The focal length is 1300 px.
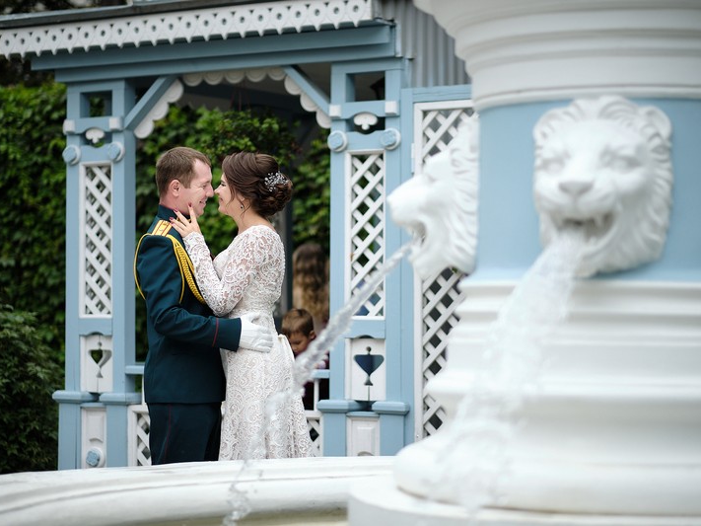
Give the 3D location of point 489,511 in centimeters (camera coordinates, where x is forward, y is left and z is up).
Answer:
(193, -21, -37)

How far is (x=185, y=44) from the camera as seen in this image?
7.60 metres

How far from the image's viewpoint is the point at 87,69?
8.09 m

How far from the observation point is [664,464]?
6.26ft

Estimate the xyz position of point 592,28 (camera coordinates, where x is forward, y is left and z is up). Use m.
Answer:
(1.99, -0.37, 0.36)

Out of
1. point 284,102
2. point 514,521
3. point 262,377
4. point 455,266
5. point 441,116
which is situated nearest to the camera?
point 514,521

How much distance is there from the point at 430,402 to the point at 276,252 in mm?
2166

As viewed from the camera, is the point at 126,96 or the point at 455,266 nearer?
the point at 455,266

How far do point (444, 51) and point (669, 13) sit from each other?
5.33 m

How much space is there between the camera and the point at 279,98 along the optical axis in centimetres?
920

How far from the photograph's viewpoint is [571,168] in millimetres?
1917

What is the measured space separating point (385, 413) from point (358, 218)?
3.59 feet

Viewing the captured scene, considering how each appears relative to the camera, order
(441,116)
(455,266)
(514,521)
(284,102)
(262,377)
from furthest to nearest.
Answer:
(284,102), (441,116), (262,377), (455,266), (514,521)

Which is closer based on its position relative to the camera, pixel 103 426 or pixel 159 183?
pixel 159 183

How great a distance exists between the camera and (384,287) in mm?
7054

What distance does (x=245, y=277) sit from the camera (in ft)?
16.2

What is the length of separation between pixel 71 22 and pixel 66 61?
412mm

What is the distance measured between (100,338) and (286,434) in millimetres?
3314

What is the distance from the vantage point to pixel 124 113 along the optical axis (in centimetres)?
799

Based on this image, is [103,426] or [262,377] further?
[103,426]

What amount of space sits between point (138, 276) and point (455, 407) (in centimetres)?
300

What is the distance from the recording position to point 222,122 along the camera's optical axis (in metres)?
8.05

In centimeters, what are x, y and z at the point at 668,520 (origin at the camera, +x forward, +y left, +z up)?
(187, -46, -37)
